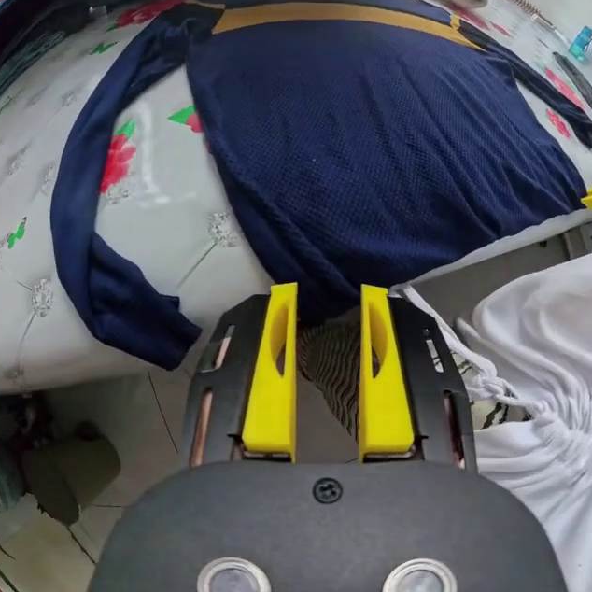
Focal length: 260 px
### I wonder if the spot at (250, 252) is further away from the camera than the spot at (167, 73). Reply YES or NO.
NO.

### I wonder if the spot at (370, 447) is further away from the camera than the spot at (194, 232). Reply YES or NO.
NO.

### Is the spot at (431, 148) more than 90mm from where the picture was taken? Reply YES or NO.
YES.

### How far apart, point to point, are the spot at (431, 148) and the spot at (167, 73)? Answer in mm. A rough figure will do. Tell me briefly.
Close to 336mm.

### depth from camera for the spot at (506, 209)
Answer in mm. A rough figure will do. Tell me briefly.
233mm.

